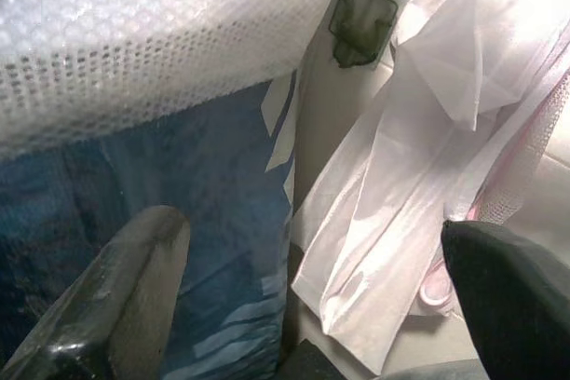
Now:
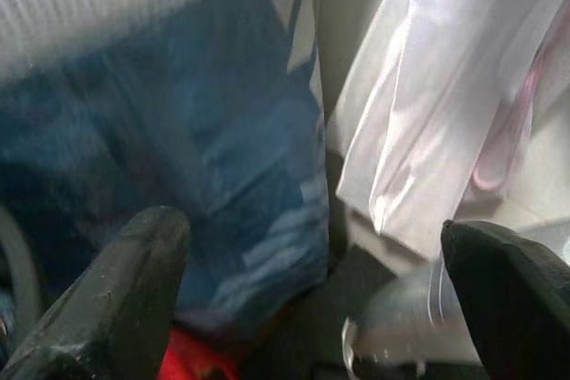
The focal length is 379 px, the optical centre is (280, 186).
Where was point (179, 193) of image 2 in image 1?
hidden
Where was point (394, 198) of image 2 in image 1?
[345, 302]
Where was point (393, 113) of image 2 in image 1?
[354, 220]
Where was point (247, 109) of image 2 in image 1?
[222, 201]
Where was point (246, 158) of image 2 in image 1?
[213, 247]
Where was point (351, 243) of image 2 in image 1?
[302, 338]
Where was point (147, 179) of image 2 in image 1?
hidden
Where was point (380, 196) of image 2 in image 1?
[332, 298]
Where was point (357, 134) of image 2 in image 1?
[319, 233]
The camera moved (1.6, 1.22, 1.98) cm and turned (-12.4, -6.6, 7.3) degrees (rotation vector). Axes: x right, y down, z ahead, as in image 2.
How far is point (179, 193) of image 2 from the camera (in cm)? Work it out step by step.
Same point in image 1: hidden, so can't triangulate
Estimated depth: about 37.7 cm
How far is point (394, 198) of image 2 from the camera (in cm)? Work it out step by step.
Same point in image 1: (345, 302)
Lens distortion: small
With the camera's turn undone = (345, 302) rotated by (12.4, 6.6, -7.3) degrees = (397, 207)
Disparity in y = 207 - 198 = 9 px, too small to triangulate
Estimated depth: about 55.8 cm
